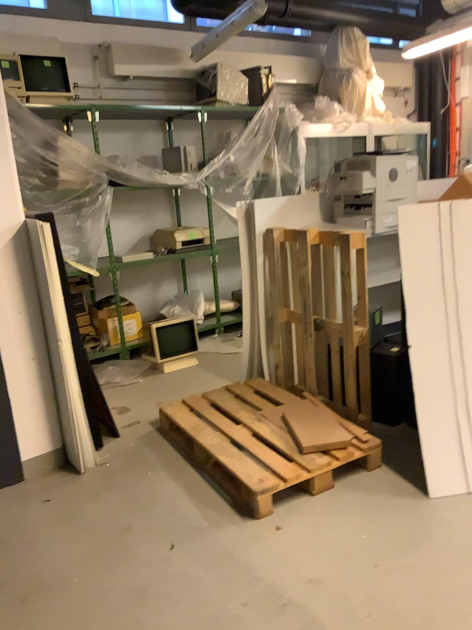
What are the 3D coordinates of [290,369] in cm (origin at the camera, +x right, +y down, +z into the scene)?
(38, 42, 362)

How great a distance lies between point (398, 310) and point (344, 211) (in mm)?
861

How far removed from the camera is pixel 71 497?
271 cm

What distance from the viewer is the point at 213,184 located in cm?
471

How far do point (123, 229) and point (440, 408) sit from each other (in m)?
3.10

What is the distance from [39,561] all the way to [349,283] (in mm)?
2110

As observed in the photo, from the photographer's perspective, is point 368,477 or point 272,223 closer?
point 368,477

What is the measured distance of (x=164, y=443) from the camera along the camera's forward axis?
3.18 metres

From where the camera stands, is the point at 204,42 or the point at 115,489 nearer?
the point at 115,489

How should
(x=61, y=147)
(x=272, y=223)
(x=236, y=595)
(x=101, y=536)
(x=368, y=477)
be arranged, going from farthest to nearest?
1. (x=61, y=147)
2. (x=272, y=223)
3. (x=368, y=477)
4. (x=101, y=536)
5. (x=236, y=595)

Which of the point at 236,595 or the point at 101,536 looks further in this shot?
the point at 101,536

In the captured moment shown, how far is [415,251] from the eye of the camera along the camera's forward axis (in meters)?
2.52

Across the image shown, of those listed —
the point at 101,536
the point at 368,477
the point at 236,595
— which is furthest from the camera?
the point at 368,477

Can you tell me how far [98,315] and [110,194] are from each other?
1.09 meters

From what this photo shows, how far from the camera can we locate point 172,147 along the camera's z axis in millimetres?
4945

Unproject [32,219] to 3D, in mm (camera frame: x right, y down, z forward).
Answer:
(-1061, -465, 2730)

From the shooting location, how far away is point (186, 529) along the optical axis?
2379 millimetres

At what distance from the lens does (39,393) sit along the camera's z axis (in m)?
2.92

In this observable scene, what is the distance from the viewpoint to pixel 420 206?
8.22 feet

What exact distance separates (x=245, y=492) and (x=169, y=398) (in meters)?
1.48

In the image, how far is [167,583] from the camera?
206 centimetres

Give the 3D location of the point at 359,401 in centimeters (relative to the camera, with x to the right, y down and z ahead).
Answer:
(74, 56, 312)

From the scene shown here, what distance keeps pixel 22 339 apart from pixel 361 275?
191 cm
